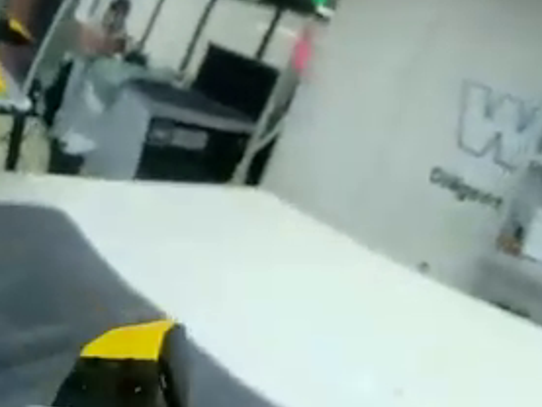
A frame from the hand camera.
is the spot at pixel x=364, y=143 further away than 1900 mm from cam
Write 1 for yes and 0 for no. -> 1
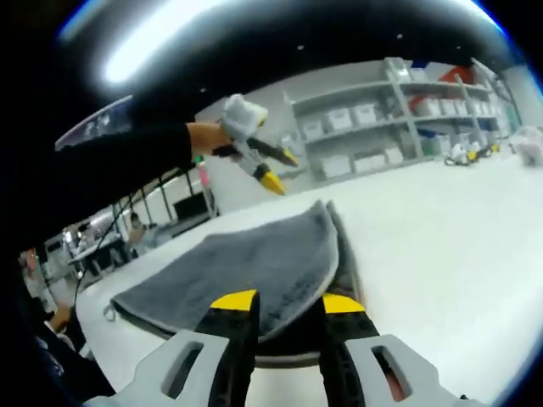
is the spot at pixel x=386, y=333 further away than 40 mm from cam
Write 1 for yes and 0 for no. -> 1
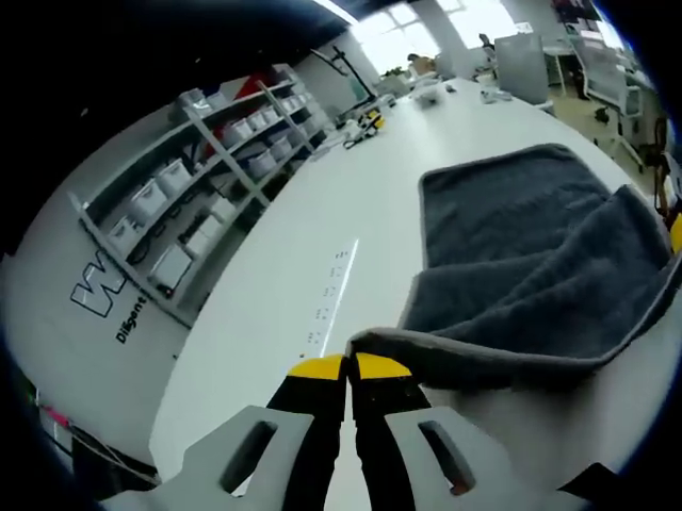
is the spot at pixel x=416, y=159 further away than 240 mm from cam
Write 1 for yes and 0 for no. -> 1
